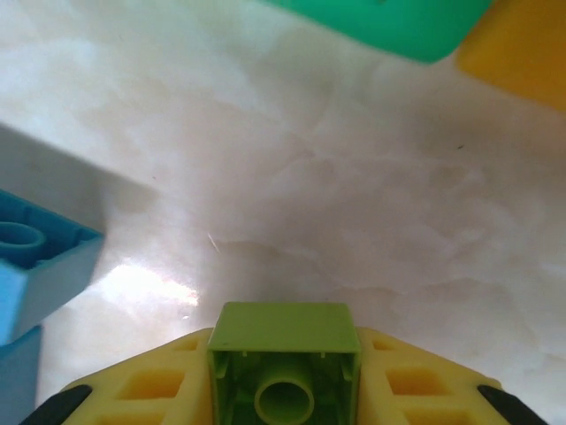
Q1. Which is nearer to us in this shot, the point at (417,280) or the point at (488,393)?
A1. Looks like the point at (488,393).

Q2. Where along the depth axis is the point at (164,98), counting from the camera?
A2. It's roughly 9.5 centimeters from the lens.

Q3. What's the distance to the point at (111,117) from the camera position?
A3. Estimated at 9.7 centimeters.

